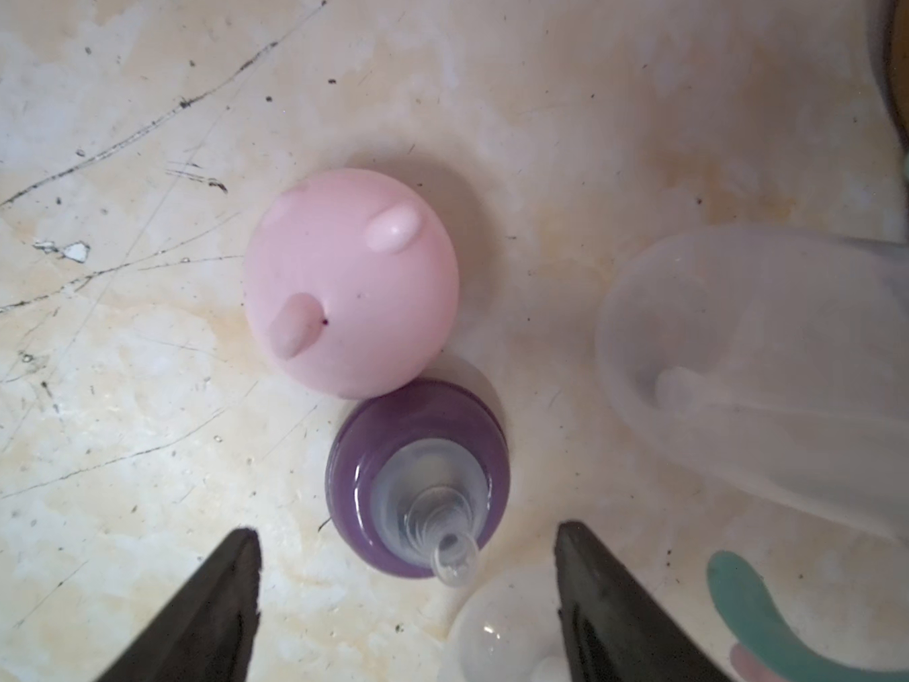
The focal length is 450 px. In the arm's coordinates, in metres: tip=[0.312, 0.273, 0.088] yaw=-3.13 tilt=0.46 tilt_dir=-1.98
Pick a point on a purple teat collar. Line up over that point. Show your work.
Purple teat collar: at (360, 471)
Going straight down, the gripper lands at: (372, 465)
Gap right in the image ≈ -0.004 m
Gap up in the image ≈ -0.003 m
Image right, in the arm's axes = (cos(yaw), sin(yaw)) = (cos(-3.13), sin(-3.13)) = (-1.000, -0.012)
Image up, in the arm's axes = (-sin(yaw), cos(yaw)) = (0.012, -1.000)
Move = gap right × image right + gap up × image up = -0.004 × (-1.000, -0.012) + (-0.003) × (0.012, -1.000) = (0.004, 0.003) m
Goal = tip + move = (0.312, 0.273) + (0.004, 0.003) = (0.316, 0.276) m
Distance to move = √(0.004² + 0.003²) = 0.005 m
Lined up already (within 0.02 m)? 0.005 < 0.02, so yes
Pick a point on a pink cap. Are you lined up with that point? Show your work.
Pink cap: at (347, 283)
Going straight down, the gripper lands at: (372, 465)
Gap right in the image ≈ -0.010 m
Gap up in the image ≈ 0.055 m
Image right, in the arm's axes = (cos(yaw), sin(yaw)) = (cos(-3.13), sin(-3.13)) = (-1.000, -0.012)
Image up, in the arm's axes = (-sin(yaw), cos(yaw)) = (0.012, -1.000)
Move = gap right × image right + gap up × image up = -0.010 × (-1.000, -0.012) + 0.055 × (0.012, -1.000) = (0.011, -0.055) m
Goal = tip + move = (0.312, 0.273) + (0.011, -0.055) = (0.323, 0.218) m
Distance to move = √(0.011² + (-0.055)²) = 0.056 m
Lined up (within 0.02 m)? 0.056 ≥ 0.02, so no
